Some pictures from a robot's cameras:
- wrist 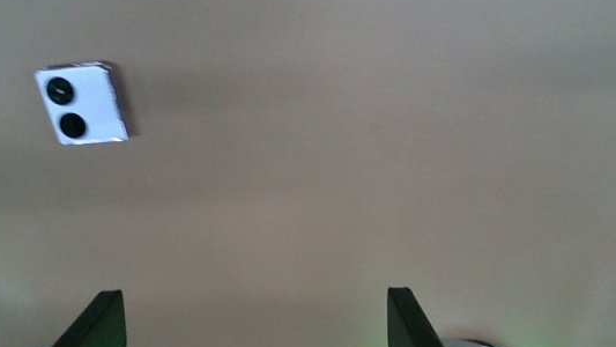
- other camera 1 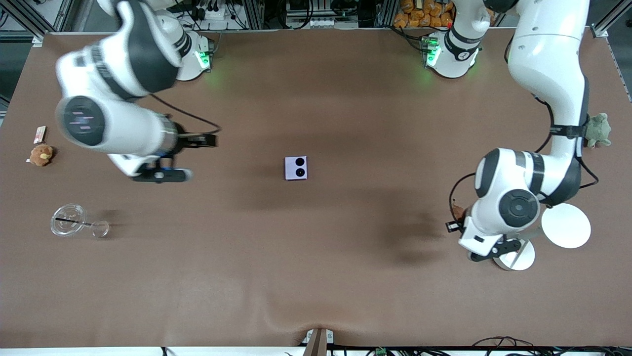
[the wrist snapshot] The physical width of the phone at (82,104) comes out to 8cm.
